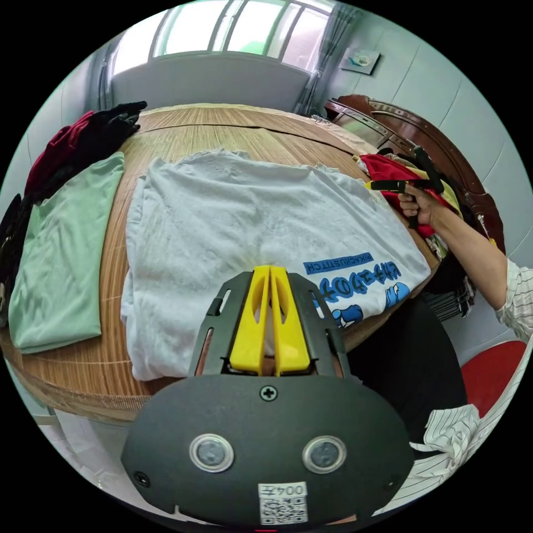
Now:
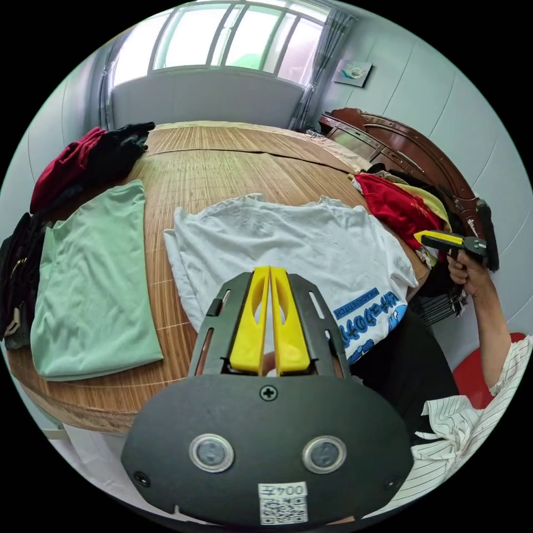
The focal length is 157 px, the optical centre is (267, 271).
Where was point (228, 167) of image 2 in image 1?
[218, 139]
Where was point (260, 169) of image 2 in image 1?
[253, 141]
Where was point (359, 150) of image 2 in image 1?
[367, 138]
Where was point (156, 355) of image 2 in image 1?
[93, 329]
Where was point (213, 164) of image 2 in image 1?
[202, 137]
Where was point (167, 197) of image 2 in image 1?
[146, 166]
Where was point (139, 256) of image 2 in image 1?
[101, 222]
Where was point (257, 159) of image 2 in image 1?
[252, 133]
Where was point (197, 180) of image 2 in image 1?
[181, 149]
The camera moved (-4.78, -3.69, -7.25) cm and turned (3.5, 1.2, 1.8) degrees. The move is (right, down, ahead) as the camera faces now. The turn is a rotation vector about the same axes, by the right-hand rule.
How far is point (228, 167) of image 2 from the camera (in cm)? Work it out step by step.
Match in image 1: (218, 139)
Lens distortion: too large to triangulate
Depth ≈ 51.5 cm
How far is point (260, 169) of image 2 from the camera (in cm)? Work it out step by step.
Match in image 1: (253, 141)
Lens distortion: too large to triangulate
Depth ≈ 56.2 cm
